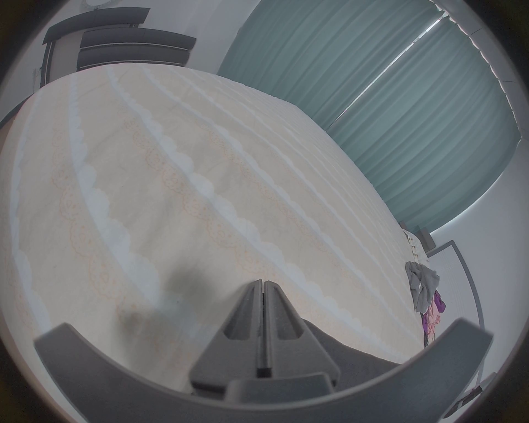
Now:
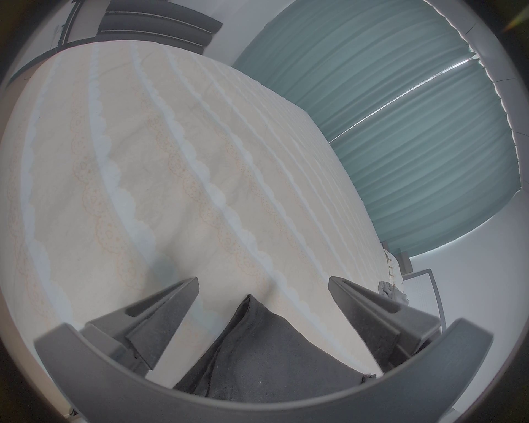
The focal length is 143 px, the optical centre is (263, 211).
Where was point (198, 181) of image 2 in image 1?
[180, 172]
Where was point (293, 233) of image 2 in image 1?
[302, 219]
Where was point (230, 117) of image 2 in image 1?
[213, 112]
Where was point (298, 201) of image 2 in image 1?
[303, 185]
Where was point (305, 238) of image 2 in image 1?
[318, 224]
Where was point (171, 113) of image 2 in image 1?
[149, 115]
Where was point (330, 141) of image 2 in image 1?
[326, 130]
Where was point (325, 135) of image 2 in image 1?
[320, 124]
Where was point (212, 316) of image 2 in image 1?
[208, 330]
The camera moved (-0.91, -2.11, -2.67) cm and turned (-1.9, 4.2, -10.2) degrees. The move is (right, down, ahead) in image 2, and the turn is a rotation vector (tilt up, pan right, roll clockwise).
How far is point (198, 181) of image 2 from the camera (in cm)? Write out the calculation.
Match in image 1: (180, 172)
Lens distortion: too large to triangulate
Depth by eye: about 13.1 cm
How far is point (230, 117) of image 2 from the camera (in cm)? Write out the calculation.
Match in image 1: (213, 112)
Lens distortion: too large to triangulate
Depth by eye: about 21.4 cm
